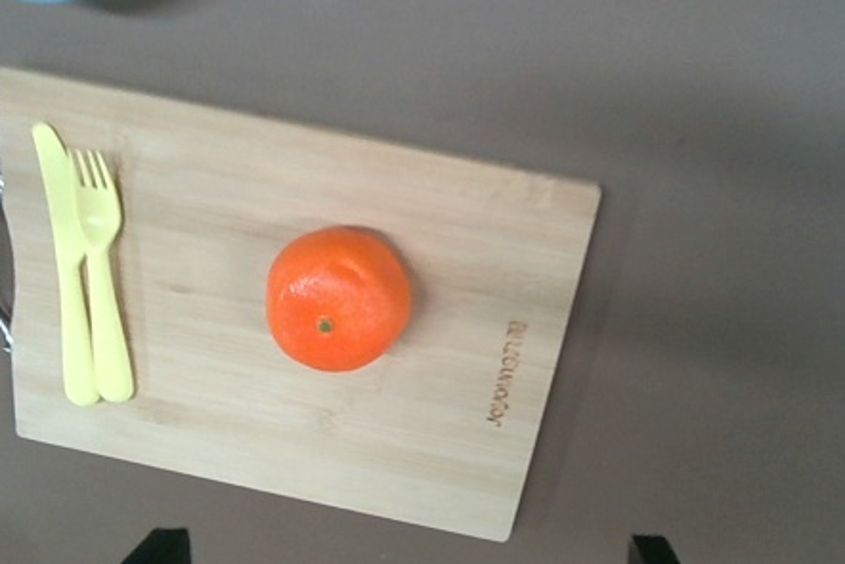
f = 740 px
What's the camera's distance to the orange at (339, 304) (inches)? 14.6 inches.
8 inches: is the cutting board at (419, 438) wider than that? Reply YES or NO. YES.
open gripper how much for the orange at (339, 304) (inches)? 2.9 inches.
